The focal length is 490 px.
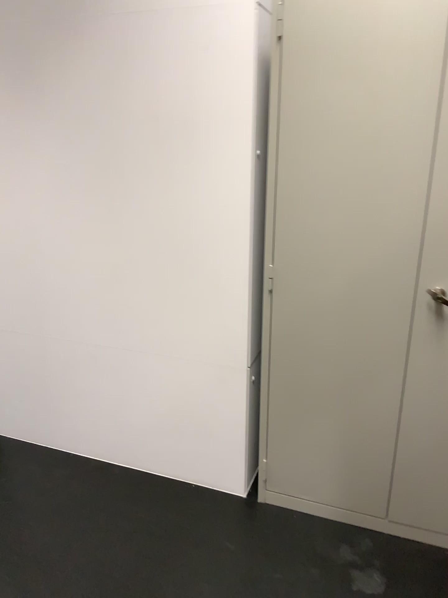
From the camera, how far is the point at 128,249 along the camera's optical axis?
193 centimetres

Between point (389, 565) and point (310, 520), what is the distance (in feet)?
1.05

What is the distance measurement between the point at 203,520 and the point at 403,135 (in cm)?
155

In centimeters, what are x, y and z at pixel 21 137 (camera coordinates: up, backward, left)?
(61, -195, 80)

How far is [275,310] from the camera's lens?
1773 mm

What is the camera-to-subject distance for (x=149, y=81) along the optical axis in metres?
1.70

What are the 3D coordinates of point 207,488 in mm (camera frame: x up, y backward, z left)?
(-834, -2105, 66)

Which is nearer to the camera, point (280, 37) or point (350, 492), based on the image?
point (280, 37)

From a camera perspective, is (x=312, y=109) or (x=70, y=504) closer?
(x=312, y=109)

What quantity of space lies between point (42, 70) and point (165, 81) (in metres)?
0.51

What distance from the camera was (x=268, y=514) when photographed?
1.95 meters

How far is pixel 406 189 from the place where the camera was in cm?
150

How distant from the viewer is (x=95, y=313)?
2068 millimetres

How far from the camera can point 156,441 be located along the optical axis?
7.07 ft

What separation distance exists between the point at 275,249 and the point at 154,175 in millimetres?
522

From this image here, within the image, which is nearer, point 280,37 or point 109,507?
point 280,37

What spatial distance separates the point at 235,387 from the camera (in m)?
1.94

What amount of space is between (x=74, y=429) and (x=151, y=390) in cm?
50

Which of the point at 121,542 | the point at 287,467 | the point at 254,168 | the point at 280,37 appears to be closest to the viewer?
the point at 280,37

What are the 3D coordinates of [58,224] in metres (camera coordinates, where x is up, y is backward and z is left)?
(0.28, -2.01, 0.67)

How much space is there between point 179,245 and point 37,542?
1207mm

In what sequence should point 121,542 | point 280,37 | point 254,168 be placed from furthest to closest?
point 121,542
point 254,168
point 280,37

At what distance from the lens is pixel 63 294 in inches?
82.8
